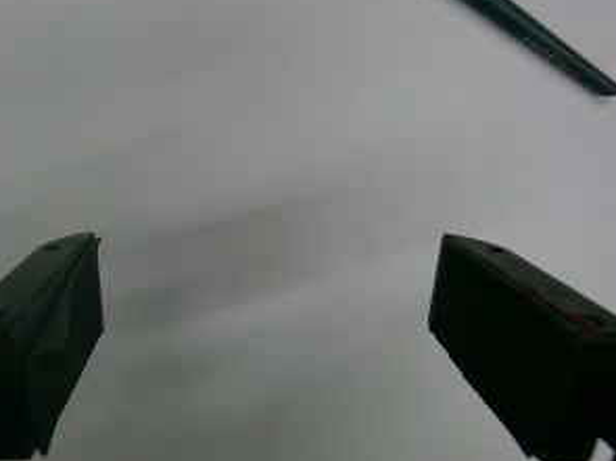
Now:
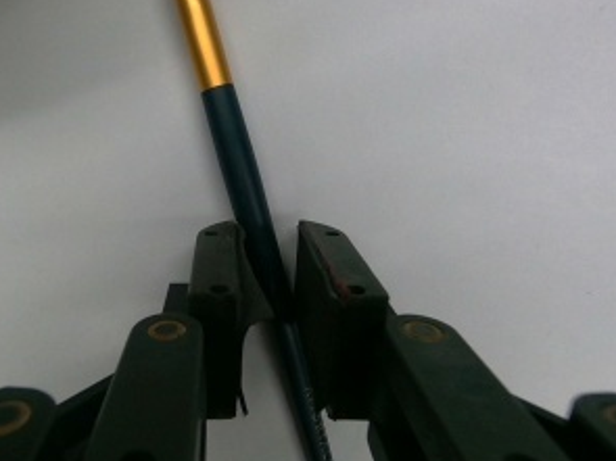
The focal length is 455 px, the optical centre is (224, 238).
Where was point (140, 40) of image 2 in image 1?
out of view
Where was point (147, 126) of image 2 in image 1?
out of view
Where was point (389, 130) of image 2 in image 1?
out of view
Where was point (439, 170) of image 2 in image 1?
out of view
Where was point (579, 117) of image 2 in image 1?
out of view
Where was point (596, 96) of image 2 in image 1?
out of view
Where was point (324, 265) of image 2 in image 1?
on the gripper
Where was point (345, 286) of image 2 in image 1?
on the gripper
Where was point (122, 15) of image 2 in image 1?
out of view
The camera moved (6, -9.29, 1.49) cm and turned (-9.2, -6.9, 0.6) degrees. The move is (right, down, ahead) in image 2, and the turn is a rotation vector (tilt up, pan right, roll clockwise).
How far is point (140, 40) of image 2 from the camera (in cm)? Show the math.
Same point in image 1: out of view, so can't triangulate
Depth by eye ≈ 9.8 cm
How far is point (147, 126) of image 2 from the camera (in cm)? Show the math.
Same point in image 1: out of view, so can't triangulate
Depth by eye ≈ 10.1 cm
